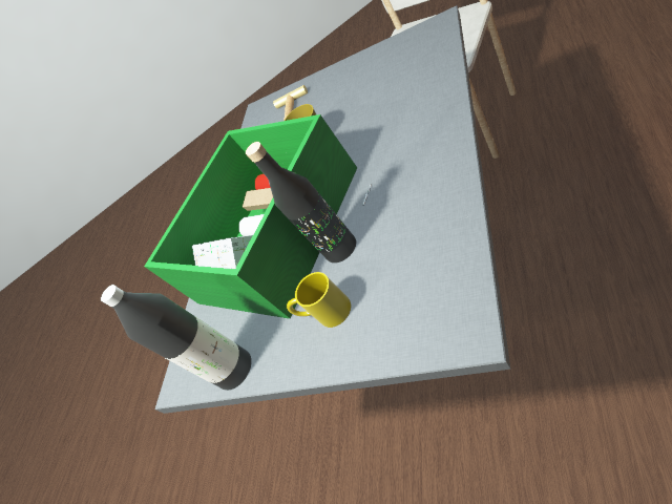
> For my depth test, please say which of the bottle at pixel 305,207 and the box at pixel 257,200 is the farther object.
the box
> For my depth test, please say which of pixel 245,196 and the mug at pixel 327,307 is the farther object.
pixel 245,196
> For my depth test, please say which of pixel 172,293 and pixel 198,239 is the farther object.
pixel 172,293
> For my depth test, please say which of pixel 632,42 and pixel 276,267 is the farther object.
pixel 632,42
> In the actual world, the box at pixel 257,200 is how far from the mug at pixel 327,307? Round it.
41 cm
